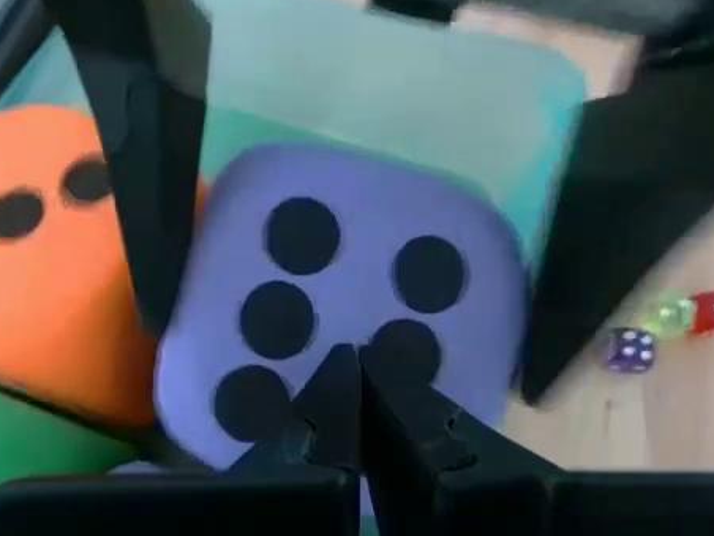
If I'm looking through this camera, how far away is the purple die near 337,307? Roughly 107 mm
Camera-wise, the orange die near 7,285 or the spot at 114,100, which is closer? The spot at 114,100
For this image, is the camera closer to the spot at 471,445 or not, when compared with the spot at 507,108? Yes
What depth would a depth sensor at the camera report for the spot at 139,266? Roughly 100 mm
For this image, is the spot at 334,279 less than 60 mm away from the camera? No
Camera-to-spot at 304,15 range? Roughly 255 mm
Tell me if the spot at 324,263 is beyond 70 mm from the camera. Yes
